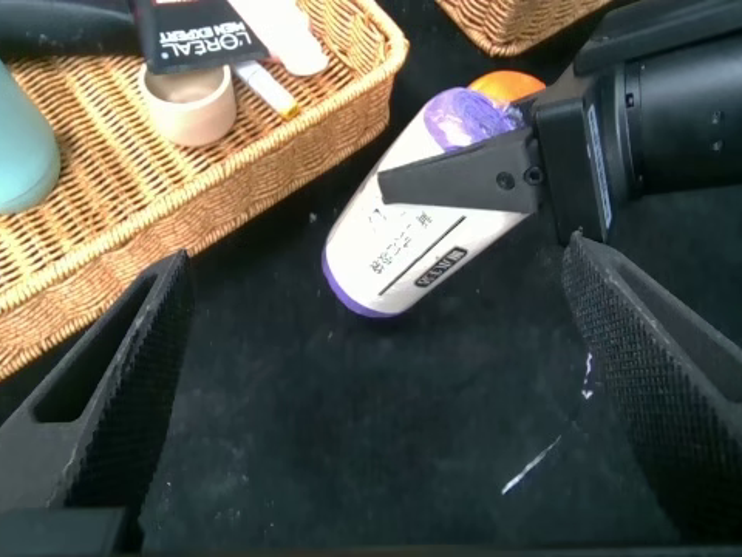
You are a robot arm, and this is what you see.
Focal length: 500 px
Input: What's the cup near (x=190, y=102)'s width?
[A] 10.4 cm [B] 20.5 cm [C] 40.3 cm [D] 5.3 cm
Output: D
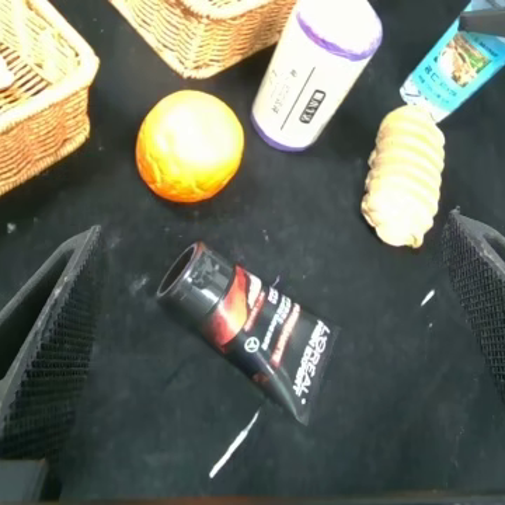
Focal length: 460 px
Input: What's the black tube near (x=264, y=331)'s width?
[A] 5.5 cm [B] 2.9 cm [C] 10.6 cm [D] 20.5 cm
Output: A
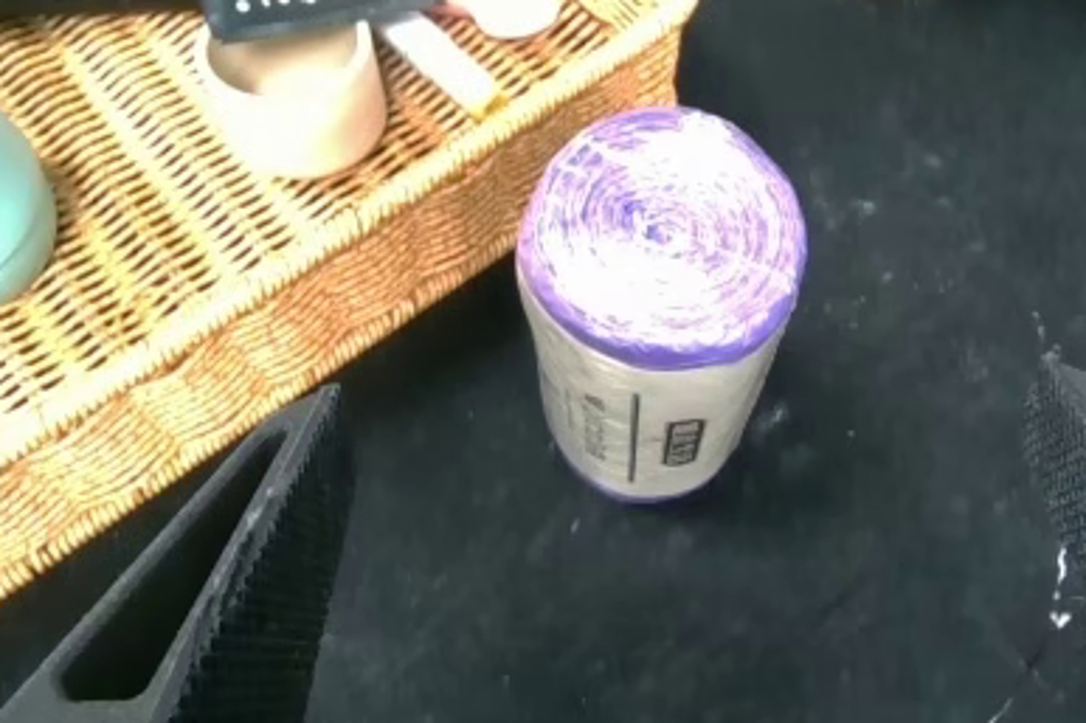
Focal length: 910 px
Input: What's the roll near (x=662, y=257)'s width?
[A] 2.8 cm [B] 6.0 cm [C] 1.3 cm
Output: B
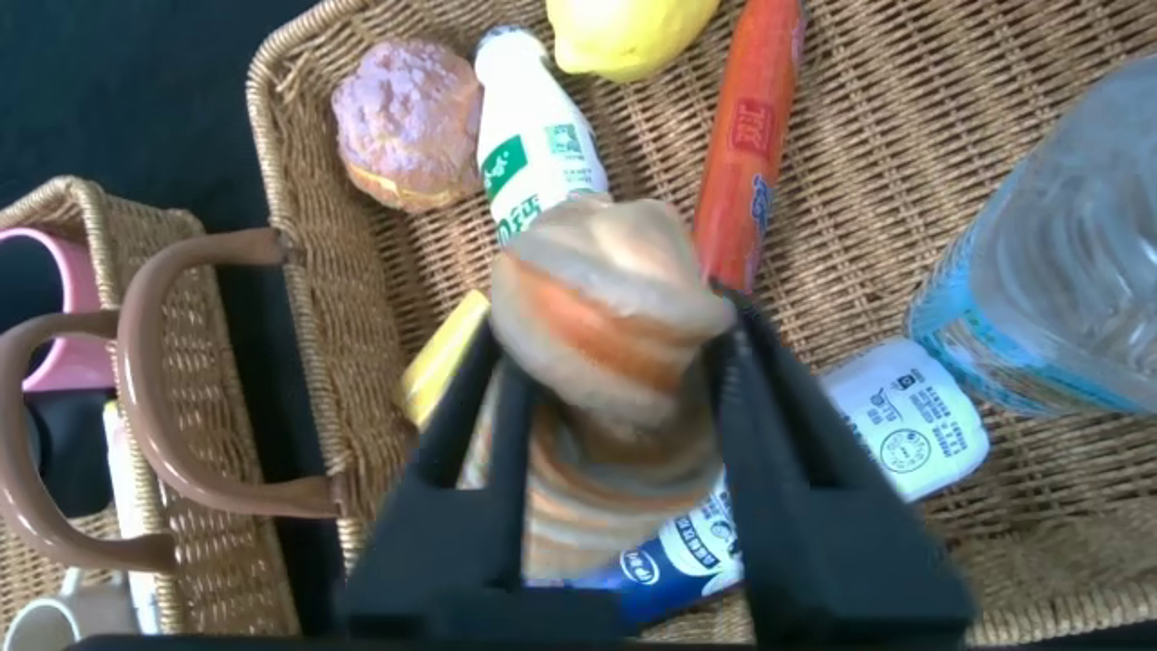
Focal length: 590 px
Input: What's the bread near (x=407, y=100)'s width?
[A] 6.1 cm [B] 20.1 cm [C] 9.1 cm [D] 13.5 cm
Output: A
